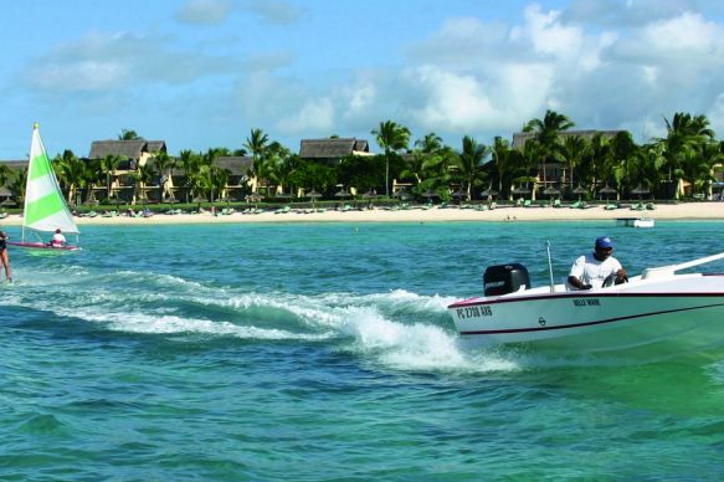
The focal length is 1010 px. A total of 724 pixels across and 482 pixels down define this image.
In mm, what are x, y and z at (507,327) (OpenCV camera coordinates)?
(2258, 1346, 15658)

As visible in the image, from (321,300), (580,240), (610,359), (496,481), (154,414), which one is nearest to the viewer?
(496,481)

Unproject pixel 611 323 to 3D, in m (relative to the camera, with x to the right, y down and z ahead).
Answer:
(3.62, 1.20, 14.65)

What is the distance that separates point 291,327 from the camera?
68.1ft

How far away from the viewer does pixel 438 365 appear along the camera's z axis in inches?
627

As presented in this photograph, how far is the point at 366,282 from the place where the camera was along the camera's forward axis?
30936mm

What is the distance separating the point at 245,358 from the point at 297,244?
4180 cm

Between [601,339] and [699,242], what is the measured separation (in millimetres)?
40203

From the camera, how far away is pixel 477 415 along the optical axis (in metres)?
12.3

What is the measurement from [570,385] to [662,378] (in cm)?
146

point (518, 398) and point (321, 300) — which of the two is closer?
point (518, 398)

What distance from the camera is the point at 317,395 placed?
45.1 ft

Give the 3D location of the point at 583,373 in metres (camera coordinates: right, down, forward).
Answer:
(3.25, 1.95, 14.79)

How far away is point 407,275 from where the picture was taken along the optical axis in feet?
111

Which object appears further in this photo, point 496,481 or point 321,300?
point 321,300

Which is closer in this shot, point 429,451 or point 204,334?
point 429,451

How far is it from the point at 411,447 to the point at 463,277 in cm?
2197

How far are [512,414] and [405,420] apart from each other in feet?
4.42

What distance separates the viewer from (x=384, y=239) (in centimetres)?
6369

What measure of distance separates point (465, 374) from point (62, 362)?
6881mm

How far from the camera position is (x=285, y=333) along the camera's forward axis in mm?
19945

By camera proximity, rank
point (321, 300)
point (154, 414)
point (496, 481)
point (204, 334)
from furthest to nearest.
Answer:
1. point (321, 300)
2. point (204, 334)
3. point (154, 414)
4. point (496, 481)

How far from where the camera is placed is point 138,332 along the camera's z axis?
66.3ft
